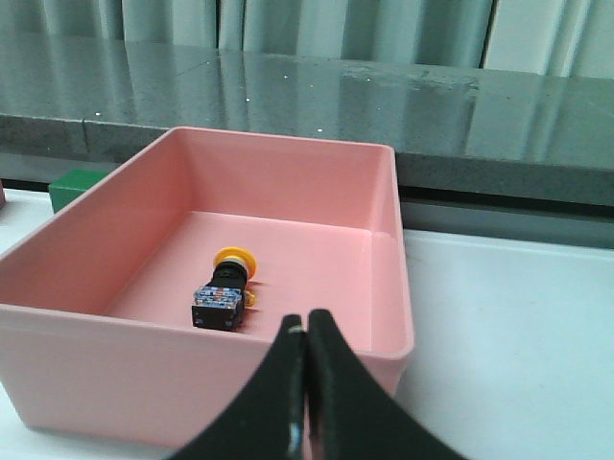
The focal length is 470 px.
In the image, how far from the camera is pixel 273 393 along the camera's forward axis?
0.078 meters

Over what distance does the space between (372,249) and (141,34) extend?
89.6cm

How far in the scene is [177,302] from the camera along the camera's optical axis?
0.400 m

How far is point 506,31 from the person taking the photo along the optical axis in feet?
3.413

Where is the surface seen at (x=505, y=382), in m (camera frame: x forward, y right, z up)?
(0.349, 0.147, -0.120)

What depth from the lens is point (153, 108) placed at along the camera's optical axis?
0.603 metres

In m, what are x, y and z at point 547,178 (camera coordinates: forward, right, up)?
(0.503, 0.257, 0.042)

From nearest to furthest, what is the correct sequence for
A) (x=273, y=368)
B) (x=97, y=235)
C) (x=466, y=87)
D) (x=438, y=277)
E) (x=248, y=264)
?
(x=273, y=368), (x=97, y=235), (x=248, y=264), (x=438, y=277), (x=466, y=87)

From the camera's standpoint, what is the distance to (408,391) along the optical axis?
33.6 cm

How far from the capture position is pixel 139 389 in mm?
257

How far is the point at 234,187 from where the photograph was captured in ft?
1.749

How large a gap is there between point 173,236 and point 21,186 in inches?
9.39

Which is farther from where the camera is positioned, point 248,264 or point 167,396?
point 248,264

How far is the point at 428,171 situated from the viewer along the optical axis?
51.4 cm

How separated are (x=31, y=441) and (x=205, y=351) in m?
0.140

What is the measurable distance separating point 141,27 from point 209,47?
172 millimetres

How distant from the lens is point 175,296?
40.6cm

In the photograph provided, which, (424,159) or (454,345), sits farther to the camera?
(424,159)

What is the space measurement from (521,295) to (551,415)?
0.141 m

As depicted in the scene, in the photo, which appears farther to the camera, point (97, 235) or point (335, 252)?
point (335, 252)

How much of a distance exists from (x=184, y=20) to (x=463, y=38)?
637 millimetres

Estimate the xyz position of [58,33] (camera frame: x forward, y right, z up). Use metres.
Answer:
(1.096, -0.565, 0.428)

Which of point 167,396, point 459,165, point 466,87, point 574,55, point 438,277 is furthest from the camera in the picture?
point 574,55
